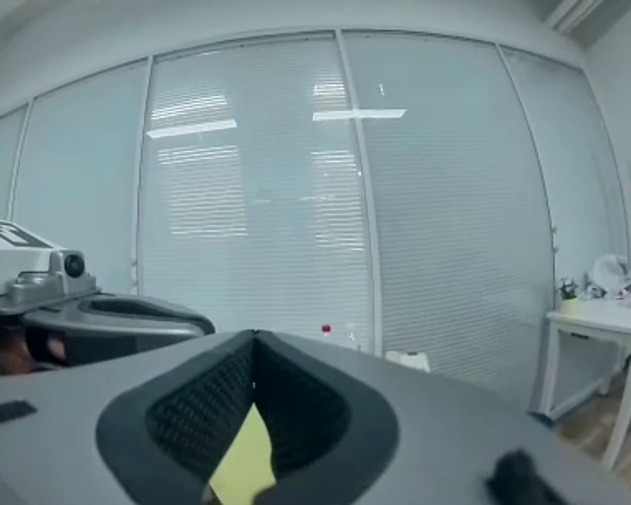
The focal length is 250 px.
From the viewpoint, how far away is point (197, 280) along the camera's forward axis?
106.0cm

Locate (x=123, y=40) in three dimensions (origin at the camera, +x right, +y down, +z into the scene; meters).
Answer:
(-1.200, -1.383, 0.943)

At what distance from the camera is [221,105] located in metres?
1.047

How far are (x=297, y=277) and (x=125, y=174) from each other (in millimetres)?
1025

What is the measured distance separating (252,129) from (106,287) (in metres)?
1.108

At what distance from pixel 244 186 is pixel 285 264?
40.0cm

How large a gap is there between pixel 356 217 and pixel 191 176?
0.799 meters

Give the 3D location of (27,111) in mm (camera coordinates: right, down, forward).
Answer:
(-2085, -978, 864)

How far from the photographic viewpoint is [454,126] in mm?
1165

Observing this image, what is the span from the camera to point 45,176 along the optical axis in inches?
36.56

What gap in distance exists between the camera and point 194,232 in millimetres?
1052

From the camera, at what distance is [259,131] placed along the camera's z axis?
1070mm

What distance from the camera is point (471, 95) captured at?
3.864ft

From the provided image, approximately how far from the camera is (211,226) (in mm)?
1060

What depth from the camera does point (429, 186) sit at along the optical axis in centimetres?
115.2

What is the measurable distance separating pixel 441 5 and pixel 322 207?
1626 mm

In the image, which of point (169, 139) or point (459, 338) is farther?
point (459, 338)

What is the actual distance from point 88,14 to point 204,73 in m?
1.496

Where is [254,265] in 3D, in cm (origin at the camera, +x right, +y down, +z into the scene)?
(-26.6, 6.3, 108.4)
